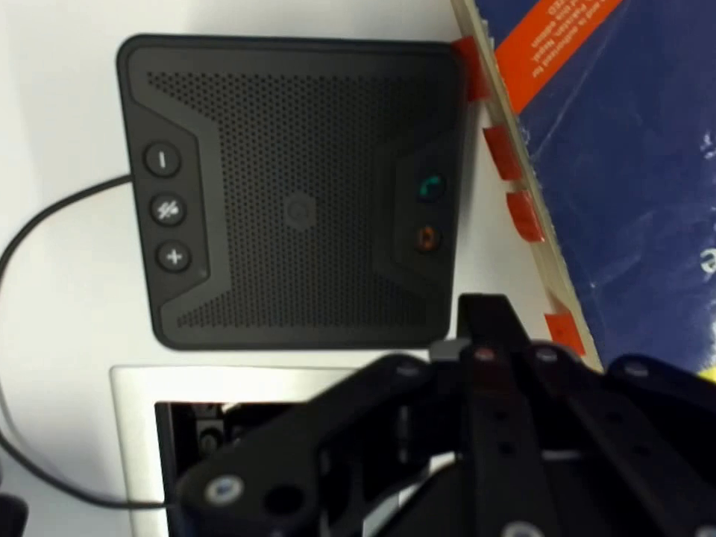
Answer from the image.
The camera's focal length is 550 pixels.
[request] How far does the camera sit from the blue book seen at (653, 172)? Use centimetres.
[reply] 22.5
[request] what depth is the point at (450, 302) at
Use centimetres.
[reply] 21.7
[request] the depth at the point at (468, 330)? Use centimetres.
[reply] 14.4
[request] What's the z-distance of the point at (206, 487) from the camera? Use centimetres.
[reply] 8.7
